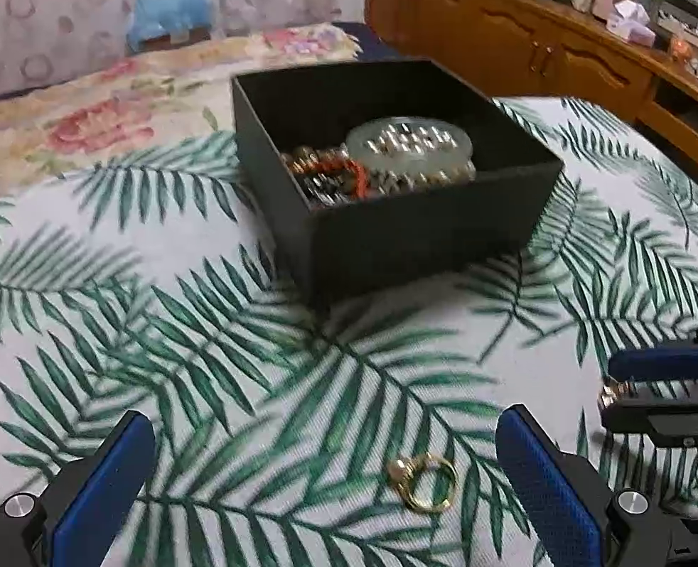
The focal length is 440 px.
Quick one: depth of the surface at <352, 374>?
(A) 28.7 cm
(B) 16.8 cm
(C) 49.1 cm
(D) 84.1 cm
Answer:
B
Depth reading at the surface at <433, 433>?
(A) 15.4 cm
(B) 27.9 cm
(C) 50.7 cm
Answer:
A
What's the distance from my viewpoint to the surface at <510, 33>?
(A) 61.0 cm
(B) 127.5 cm
(C) 29.2 cm
(D) 14.0 cm
Answer:
B
Please tell me the depth of the surface at <192, 18> as seen from the camera.
(A) 312.8 cm
(B) 75.3 cm
(C) 153.5 cm
Answer:
C
How far is the surface at <33, 245> to the surface at <377, 157>?
(A) 19.8 cm
(B) 12.1 cm
Answer:
A
